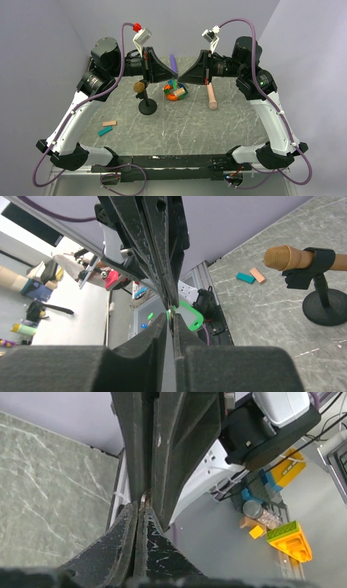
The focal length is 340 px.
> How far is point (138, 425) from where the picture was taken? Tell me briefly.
It's 6.2 in away.
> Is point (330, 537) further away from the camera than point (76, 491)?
Yes.
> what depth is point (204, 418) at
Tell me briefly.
That's 6.6 in.
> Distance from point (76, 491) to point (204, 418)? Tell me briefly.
24.9 in or so.
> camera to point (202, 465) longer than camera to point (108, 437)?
No.
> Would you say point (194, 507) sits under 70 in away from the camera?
Yes.
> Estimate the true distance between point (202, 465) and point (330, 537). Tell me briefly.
The distance is about 47.1 in.
